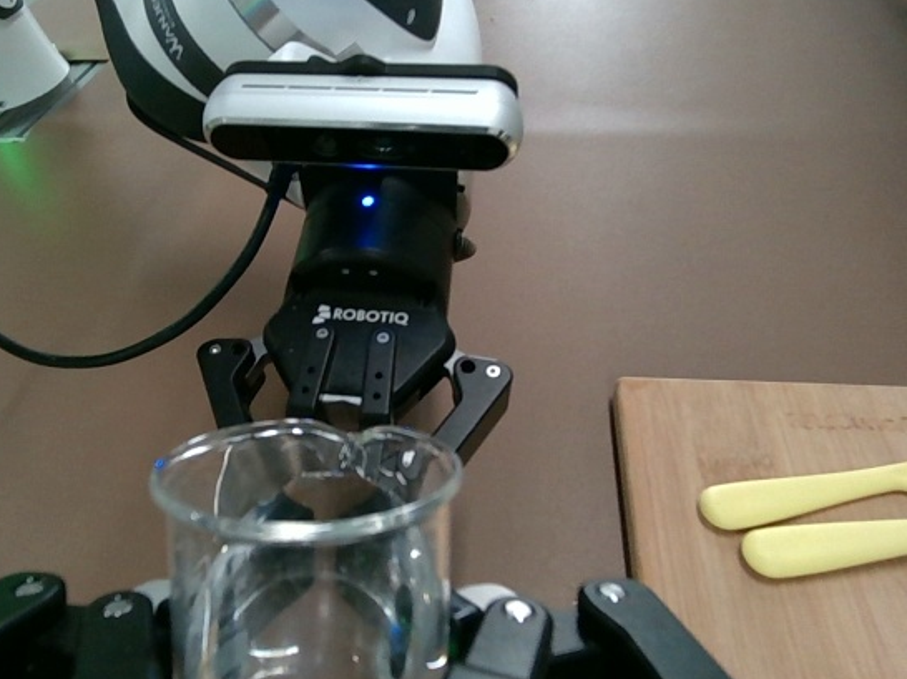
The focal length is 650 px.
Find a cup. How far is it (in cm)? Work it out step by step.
Pixel: (311, 528)
Endpoints: (171, 566), (447, 566)
Span in the image = 447 - 171 = 276 px
True span: about 5.1 cm
Depth = focal length * true span / span in the image = 650 * 5.1 / 276 = 12.0 cm
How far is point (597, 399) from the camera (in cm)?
38.3
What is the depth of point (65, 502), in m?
0.380
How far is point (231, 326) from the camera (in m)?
0.463
